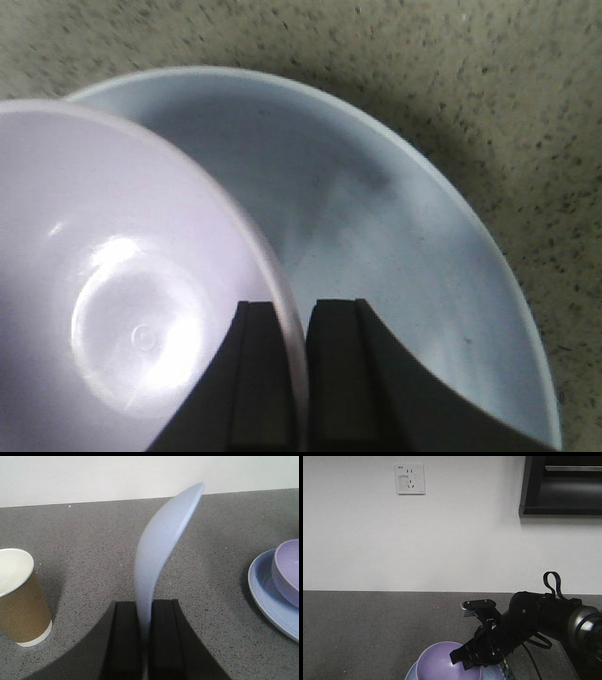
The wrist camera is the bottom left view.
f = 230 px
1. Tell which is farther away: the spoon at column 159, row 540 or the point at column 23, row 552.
the point at column 23, row 552
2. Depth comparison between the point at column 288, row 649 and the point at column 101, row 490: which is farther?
the point at column 101, row 490
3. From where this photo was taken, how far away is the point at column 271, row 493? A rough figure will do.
69cm
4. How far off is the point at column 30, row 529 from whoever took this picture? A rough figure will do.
58cm
